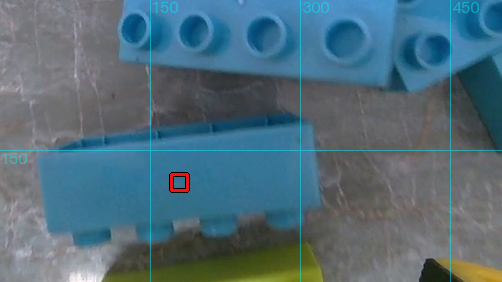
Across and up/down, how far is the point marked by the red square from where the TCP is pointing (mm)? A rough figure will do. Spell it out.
six millimetres left and seventeen millimetres up

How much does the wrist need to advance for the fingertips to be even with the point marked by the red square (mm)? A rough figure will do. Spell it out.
twelve millimetres

